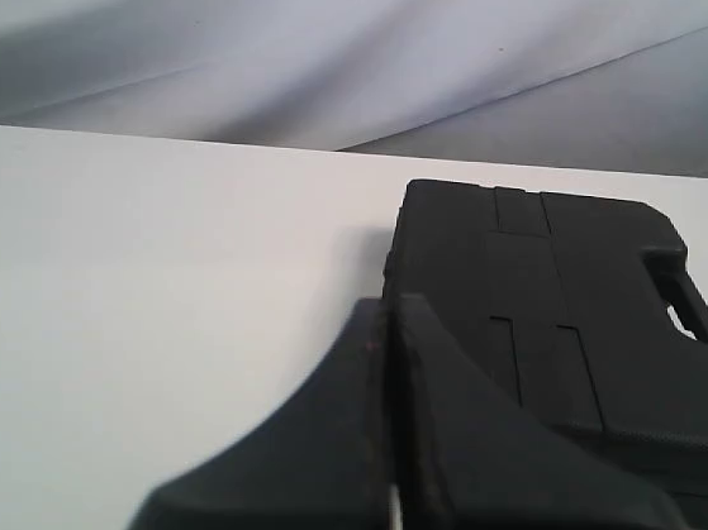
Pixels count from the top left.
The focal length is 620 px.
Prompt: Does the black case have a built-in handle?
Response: Yes, it has a handle with an opening on its right side.

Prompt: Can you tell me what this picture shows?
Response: A robot's dark gripper reaches over a plain white surface, with a black plastic case on the right and pale, draped-looking material in the background.

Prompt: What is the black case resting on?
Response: The black case is resting on a white, table-like surface.

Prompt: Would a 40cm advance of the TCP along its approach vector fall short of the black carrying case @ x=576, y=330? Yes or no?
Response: no

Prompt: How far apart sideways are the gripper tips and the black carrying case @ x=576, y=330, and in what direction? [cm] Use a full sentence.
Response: Seen from the wrist camera, the black carrying case @ x=576, y=330 is offset from the fingertips by 10.9cm to the right.

